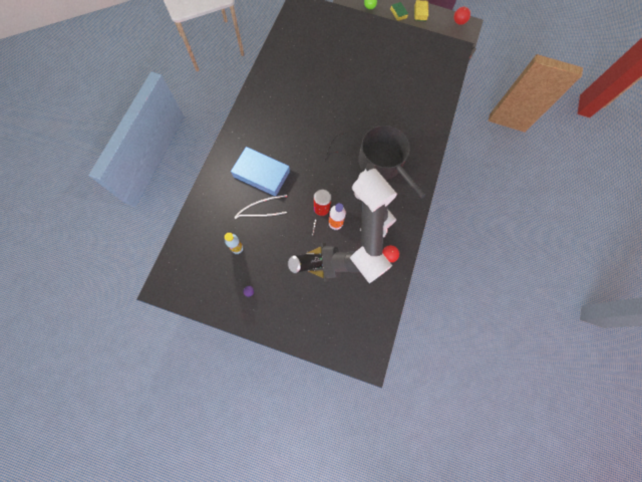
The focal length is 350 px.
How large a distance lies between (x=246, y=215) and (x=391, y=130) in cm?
71.3

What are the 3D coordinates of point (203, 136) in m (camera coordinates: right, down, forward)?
(-0.874, -0.777, 2.567)

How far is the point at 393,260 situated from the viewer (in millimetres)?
1364

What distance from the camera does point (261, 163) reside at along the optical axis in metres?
1.460

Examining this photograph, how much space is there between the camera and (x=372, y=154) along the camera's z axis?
1542 mm

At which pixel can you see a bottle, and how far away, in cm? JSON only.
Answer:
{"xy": [337, 216], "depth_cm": 131.2}

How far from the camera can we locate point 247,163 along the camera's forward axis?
145.8cm

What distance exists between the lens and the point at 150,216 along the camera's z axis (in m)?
2.374

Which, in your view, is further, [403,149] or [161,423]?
[161,423]

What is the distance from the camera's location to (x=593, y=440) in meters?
2.062

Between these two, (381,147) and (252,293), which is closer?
(252,293)

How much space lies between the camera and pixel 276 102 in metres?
1.607

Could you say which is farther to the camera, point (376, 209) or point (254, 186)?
point (254, 186)

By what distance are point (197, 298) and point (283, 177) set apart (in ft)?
1.959

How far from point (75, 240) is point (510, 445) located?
3.013 metres

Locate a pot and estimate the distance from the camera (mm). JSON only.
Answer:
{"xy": [386, 154], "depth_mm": 1544}

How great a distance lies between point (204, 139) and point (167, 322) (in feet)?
4.356

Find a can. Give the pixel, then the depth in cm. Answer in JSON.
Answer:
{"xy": [305, 262], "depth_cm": 109.2}

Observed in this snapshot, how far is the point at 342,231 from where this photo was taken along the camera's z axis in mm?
1437

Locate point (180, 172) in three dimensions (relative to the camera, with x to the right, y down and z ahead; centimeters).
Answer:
(-100.8, -49.1, 247.7)
